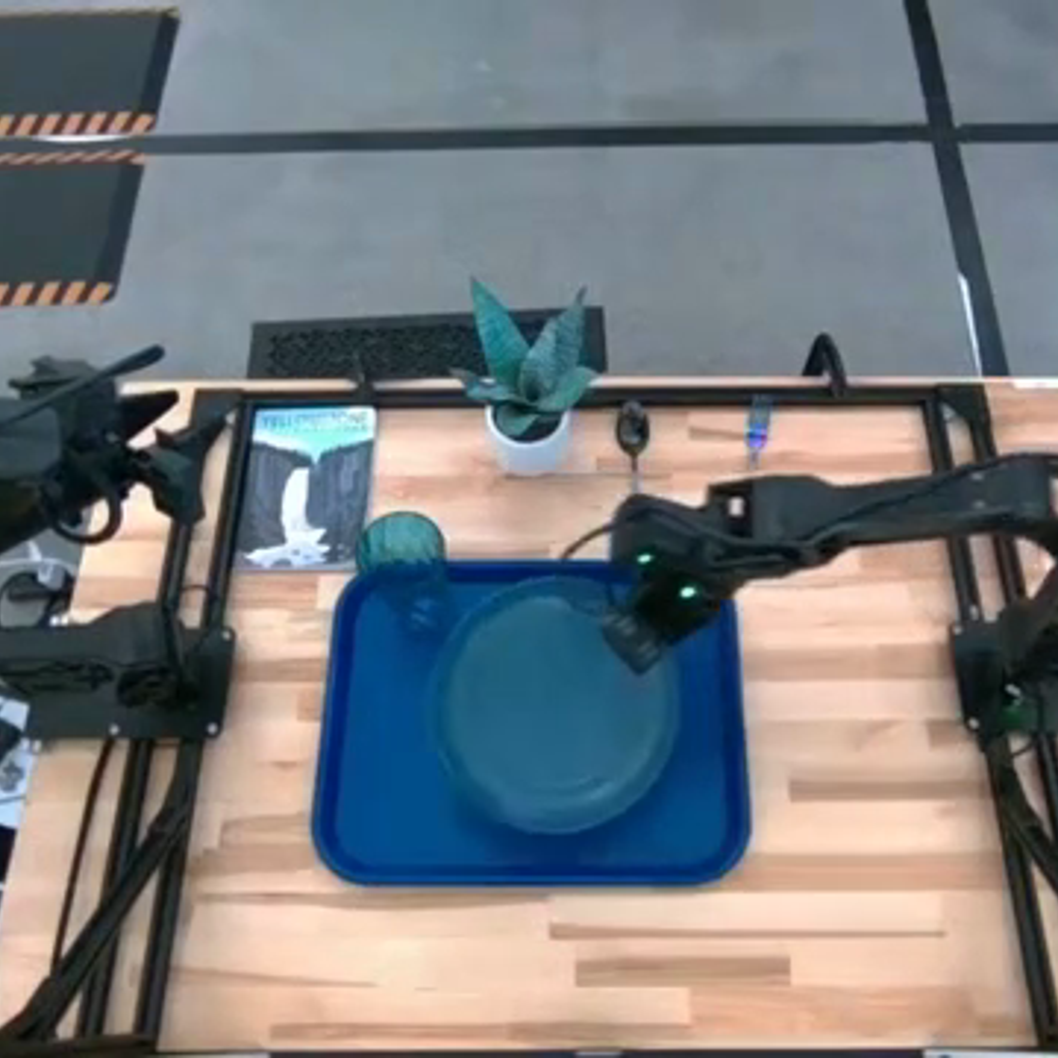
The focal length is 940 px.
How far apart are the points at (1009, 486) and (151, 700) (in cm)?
81.5
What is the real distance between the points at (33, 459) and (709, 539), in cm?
48.8
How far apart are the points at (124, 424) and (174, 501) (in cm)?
12.8
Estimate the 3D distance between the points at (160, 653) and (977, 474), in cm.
74.6
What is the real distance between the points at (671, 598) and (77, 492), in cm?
49.2
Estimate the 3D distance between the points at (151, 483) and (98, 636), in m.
0.279
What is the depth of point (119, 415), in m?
0.760
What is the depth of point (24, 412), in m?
0.604
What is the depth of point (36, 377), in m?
0.673
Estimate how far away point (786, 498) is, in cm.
73.8
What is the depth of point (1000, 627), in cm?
93.4
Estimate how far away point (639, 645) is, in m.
0.836
